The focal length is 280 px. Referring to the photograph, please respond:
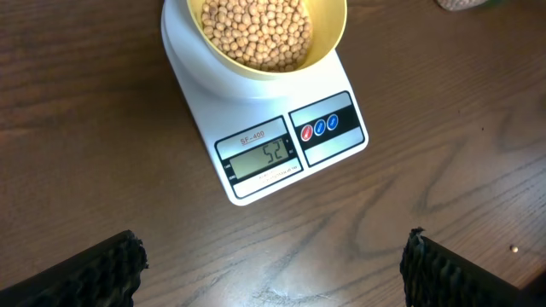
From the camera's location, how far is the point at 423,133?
31.5 cm

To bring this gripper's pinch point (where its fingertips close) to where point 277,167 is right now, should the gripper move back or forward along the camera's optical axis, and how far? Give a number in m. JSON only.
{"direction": "forward", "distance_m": 0.158}

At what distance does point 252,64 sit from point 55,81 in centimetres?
17.1

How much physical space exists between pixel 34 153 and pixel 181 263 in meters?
0.15

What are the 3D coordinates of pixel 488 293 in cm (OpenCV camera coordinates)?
(4.8, 3.2, 6.2)

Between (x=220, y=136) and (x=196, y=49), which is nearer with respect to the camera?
(x=196, y=49)

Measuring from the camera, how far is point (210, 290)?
0.24 m

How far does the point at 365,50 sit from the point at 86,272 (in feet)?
1.04

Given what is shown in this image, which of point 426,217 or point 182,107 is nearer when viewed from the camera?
point 182,107

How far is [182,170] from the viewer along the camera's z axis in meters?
0.25

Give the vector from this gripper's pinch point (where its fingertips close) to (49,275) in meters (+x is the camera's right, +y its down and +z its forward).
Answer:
(-0.051, -0.006, -0.032)

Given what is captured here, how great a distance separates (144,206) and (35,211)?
0.08 metres

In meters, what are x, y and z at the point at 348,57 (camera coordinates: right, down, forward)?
(0.079, -0.105, 0.302)

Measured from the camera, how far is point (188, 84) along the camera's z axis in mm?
236

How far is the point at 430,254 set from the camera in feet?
0.28

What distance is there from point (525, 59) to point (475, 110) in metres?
0.12

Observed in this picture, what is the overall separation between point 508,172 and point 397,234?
6.86 inches

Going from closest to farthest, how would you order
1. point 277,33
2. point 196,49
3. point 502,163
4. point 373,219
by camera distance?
point 196,49 → point 277,33 → point 373,219 → point 502,163

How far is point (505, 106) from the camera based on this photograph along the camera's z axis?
34.8cm

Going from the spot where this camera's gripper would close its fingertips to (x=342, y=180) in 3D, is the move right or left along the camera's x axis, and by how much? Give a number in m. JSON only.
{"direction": "right", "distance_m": 0.070}

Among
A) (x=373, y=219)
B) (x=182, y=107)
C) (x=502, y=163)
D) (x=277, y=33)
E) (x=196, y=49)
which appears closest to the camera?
(x=196, y=49)

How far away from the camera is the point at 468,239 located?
314 mm

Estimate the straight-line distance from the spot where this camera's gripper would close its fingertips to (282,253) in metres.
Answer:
0.18

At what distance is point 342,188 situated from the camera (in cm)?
28.4

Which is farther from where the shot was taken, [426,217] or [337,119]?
[426,217]

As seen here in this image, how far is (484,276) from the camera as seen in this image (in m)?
0.07

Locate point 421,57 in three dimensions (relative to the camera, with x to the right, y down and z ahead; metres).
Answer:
(0.172, -0.114, 0.325)
